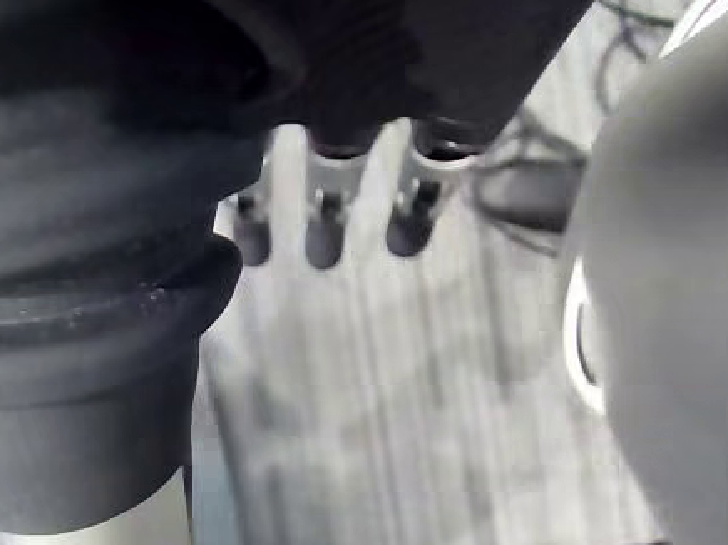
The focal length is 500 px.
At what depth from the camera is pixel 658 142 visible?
0.469 ft

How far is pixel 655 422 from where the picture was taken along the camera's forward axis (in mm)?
140

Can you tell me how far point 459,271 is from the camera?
0.600 metres

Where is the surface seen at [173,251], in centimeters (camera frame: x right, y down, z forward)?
(-2.3, -0.3, 6.0)

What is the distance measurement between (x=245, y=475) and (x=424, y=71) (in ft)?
2.383

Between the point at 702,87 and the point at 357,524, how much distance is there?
2.178ft

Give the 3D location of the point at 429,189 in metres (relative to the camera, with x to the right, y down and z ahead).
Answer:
(0.019, -0.025, 0.159)

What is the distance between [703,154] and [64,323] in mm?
141

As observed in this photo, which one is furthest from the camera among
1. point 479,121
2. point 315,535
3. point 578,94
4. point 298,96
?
point 315,535

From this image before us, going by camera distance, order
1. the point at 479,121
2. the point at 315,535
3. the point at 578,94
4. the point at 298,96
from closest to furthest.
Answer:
the point at 298,96, the point at 479,121, the point at 578,94, the point at 315,535

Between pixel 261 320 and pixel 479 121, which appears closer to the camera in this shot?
pixel 479 121

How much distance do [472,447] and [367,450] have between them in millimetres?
129

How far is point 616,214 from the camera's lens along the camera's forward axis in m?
0.150

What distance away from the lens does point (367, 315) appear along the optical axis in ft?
2.082

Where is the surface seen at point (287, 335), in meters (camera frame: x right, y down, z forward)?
(-0.103, 0.084, 0.666)

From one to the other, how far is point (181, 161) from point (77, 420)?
0.033 meters

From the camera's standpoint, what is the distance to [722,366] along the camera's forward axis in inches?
4.85

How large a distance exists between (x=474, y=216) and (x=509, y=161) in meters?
0.067

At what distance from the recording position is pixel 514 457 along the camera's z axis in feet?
2.015

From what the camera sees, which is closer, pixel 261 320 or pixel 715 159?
pixel 715 159

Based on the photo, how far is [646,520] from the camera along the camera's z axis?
0.588 metres

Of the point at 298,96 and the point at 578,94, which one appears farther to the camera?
the point at 578,94

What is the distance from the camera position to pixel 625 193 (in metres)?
0.148
